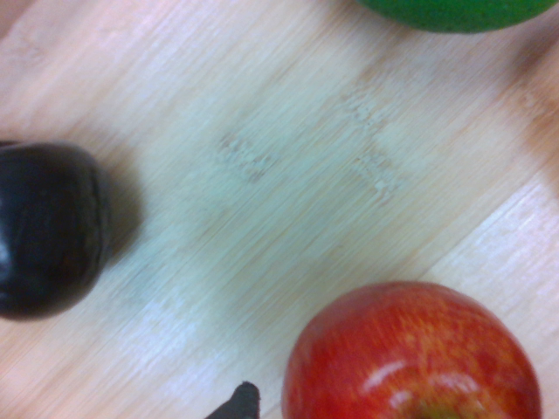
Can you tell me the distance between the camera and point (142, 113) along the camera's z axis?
0.587 ft

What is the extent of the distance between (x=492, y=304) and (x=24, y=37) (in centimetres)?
18.1

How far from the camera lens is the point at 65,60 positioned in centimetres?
17.7

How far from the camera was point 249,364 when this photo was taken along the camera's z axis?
187 mm

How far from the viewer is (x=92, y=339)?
186 millimetres

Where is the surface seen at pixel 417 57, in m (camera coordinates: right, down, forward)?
(0.046, -0.049, 0.177)

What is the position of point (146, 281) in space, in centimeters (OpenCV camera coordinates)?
(-4.7, 2.7, 18.5)

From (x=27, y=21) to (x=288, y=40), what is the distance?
0.086 metres

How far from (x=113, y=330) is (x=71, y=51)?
9.6cm

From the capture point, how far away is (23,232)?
0.146 metres

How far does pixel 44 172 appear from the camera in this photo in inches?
5.97

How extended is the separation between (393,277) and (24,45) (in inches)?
5.75

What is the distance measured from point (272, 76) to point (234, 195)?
0.138 feet

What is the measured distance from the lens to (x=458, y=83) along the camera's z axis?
0.178 metres

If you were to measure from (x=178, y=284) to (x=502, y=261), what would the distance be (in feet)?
0.368

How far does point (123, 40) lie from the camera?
0.176 metres

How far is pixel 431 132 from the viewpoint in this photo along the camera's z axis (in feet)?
0.589

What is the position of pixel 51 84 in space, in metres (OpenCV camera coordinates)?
(-0.076, -0.040, 0.178)
